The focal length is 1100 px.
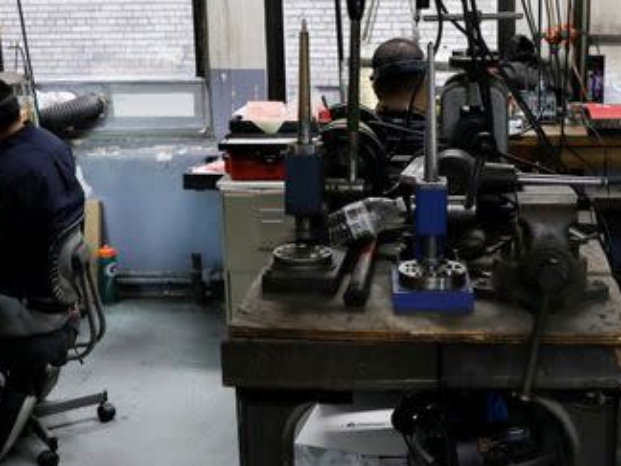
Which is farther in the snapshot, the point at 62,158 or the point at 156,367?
the point at 156,367

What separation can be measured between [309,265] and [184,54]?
3.01 m

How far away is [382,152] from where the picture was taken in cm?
235

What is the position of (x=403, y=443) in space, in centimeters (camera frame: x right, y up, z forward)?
(21, -48, 253)

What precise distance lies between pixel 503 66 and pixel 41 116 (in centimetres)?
267

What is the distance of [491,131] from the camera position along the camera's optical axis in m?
2.63

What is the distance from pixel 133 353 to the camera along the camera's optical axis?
4213 millimetres

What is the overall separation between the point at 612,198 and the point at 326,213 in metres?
2.24

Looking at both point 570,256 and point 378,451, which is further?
point 378,451

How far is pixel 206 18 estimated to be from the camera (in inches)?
187

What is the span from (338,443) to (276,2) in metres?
2.61

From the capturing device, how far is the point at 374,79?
354cm

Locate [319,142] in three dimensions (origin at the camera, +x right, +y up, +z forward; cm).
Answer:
(2, 18, 220)

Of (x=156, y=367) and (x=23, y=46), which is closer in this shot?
(x=156, y=367)

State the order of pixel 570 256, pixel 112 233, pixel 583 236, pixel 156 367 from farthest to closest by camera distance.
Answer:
pixel 112 233, pixel 156 367, pixel 583 236, pixel 570 256

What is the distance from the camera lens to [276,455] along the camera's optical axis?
1.95m

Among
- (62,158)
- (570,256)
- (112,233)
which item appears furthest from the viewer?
(112,233)

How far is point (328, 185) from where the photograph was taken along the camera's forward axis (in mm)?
2222

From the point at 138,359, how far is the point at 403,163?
1.62m

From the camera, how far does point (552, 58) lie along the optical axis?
13.9ft

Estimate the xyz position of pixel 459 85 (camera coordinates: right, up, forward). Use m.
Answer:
(0.37, 0.37, 2.75)

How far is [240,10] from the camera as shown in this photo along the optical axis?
4.71 metres

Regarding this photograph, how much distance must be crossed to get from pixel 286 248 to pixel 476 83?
28.4 inches
